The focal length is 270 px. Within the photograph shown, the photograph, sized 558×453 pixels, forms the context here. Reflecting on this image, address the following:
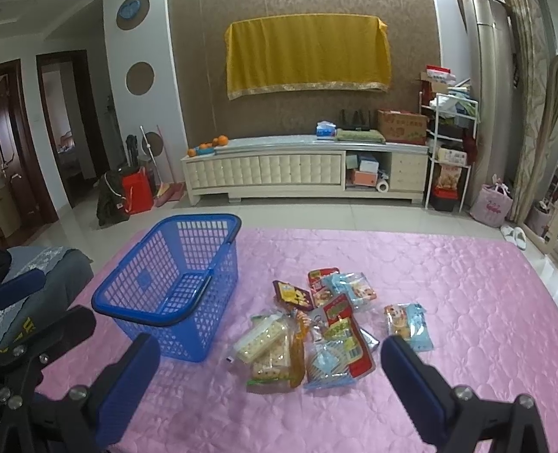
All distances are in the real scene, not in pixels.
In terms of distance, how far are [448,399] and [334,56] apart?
5.861 ft

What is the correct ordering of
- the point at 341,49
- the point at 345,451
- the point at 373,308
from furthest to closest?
the point at 341,49, the point at 373,308, the point at 345,451

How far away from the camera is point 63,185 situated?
6.997ft

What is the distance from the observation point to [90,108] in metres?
2.29

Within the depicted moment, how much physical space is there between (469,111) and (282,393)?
169.5 cm

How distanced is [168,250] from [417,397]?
1.573ft

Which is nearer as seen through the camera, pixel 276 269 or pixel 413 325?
pixel 413 325

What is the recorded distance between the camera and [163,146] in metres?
1.89

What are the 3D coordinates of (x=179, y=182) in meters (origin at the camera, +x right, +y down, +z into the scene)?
(-0.799, -0.374, 2.046)

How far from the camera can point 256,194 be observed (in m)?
1.71

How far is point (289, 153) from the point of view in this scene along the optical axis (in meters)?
1.56

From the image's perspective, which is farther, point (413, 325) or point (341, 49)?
point (341, 49)

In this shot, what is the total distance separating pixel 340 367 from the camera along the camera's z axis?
11.56 inches

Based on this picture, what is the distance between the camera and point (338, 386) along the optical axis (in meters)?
0.29

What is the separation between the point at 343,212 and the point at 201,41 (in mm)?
1475

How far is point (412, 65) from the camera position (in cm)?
134.5

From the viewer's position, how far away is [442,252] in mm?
469

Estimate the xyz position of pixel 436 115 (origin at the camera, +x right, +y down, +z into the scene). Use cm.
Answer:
(89.3, -66.4, 124.2)

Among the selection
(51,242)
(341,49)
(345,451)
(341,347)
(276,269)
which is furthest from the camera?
(51,242)

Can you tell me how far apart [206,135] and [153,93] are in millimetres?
536

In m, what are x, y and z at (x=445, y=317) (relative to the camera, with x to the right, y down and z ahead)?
(0.271, 0.136, 0.351)

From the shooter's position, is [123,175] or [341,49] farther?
[123,175]

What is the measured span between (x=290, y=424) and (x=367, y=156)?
158.4cm
